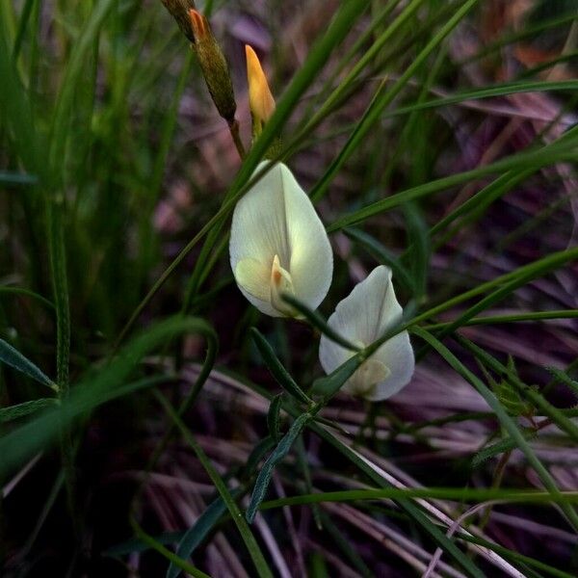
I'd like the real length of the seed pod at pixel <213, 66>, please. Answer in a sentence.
In real life, the seed pod at pixel <213, 66> is about 19 millimetres long.

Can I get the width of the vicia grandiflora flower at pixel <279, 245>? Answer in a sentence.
From the image, the width of the vicia grandiflora flower at pixel <279, 245> is estimated at 15 millimetres.

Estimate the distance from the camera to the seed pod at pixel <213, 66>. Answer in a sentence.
The distance between the lens and the seed pod at pixel <213, 66> is 160 millimetres.

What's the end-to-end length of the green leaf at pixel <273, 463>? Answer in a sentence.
Measured along its longest side, the green leaf at pixel <273, 463> is about 18 millimetres.

